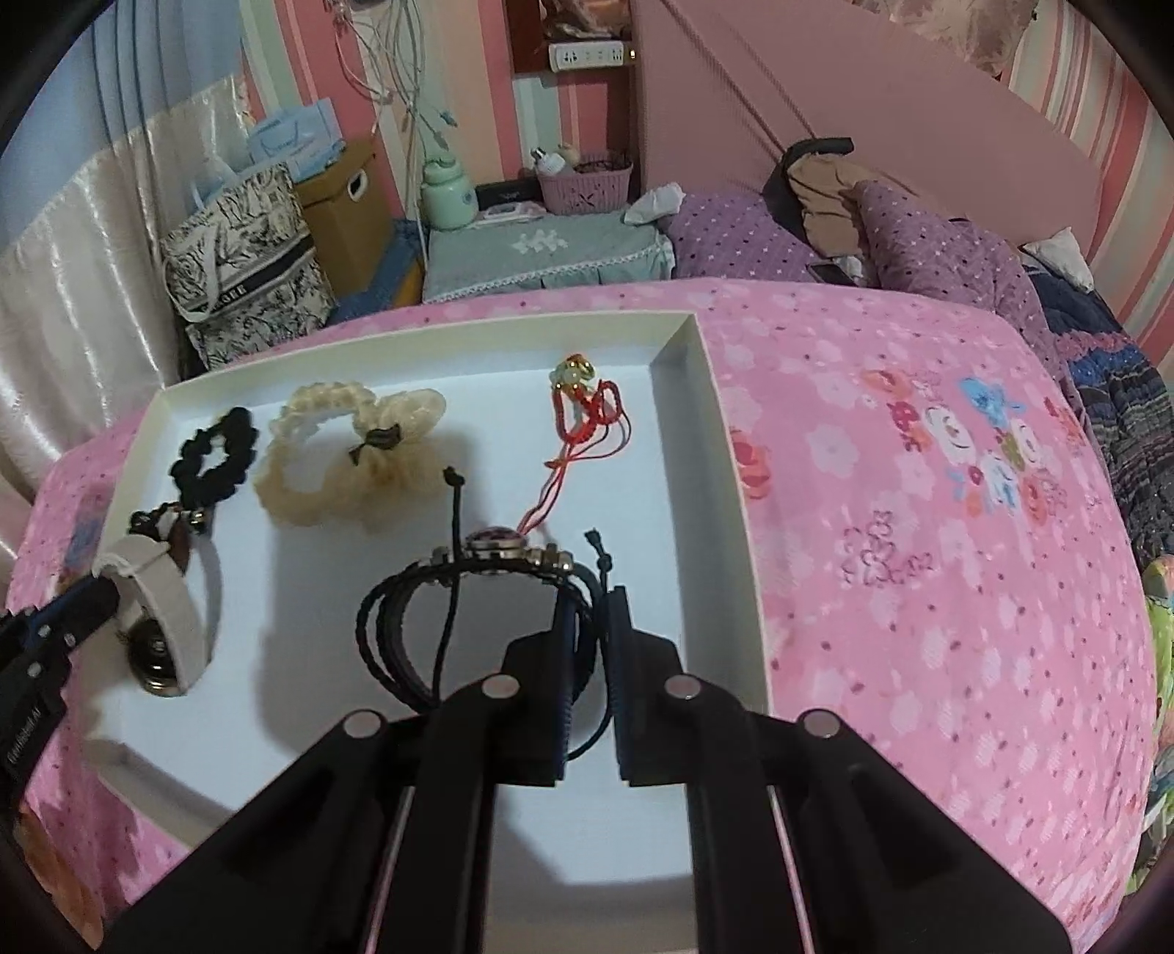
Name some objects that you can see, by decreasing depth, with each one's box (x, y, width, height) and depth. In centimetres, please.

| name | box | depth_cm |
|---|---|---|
| pink plastic basket | [539, 153, 93, 62] | 78.2 |
| green bottle | [421, 153, 57, 77] | 77.1 |
| purple pillow | [663, 192, 157, 89] | 67.3 |
| cardboard box | [296, 138, 97, 159] | 62.7 |
| black and white bag | [162, 164, 173, 205] | 47.3 |
| red string bracelet | [517, 354, 115, 182] | 19.5 |
| beige hair scrunchie | [254, 383, 192, 143] | 16.8 |
| white shallow box | [80, 312, 687, 642] | 11.5 |

